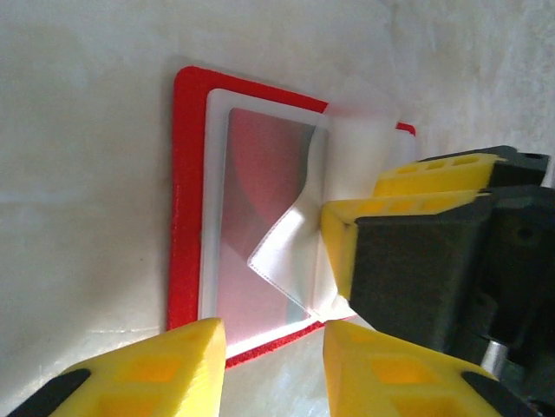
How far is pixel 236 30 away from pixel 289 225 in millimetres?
76

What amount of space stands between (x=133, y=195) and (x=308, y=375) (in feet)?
0.42

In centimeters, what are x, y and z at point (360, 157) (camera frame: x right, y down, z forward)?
(4.2, -2.6, 16.3)

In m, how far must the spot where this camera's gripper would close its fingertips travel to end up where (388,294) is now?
0.04

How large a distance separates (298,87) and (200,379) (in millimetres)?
116

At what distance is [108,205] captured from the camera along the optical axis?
0.10 meters

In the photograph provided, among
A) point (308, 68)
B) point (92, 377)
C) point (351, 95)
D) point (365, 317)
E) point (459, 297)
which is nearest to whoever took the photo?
point (92, 377)

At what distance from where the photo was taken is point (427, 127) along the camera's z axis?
0.23 metres

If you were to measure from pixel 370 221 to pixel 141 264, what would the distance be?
7.4 centimetres

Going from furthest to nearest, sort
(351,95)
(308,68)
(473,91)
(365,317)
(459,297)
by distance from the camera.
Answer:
(473,91) → (351,95) → (308,68) → (365,317) → (459,297)

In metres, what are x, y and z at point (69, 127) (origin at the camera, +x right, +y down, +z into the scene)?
(-0.053, -0.022, 0.089)

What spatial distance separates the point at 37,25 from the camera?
0.08m

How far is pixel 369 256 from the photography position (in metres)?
0.11

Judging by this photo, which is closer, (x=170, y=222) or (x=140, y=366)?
(x=140, y=366)

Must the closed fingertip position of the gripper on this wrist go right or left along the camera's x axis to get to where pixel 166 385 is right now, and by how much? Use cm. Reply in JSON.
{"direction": "left", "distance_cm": 2.0}

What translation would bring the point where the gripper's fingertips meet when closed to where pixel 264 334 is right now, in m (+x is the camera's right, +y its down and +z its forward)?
(-0.004, 0.017, 0.050)

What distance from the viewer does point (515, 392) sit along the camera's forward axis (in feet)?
0.29

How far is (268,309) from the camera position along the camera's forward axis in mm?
142

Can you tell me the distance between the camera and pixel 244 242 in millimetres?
128

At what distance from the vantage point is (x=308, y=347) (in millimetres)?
169

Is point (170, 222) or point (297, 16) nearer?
point (170, 222)

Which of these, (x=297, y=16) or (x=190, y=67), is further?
(x=297, y=16)

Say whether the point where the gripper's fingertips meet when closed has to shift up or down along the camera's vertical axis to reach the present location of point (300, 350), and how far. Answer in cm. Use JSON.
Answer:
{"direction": "down", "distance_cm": 3.3}

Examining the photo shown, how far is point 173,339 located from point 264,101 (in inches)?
3.52

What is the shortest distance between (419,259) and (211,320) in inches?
2.46

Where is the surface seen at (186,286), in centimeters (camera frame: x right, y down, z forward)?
(-2.9, 2.5, 11.6)

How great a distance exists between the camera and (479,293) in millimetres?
100
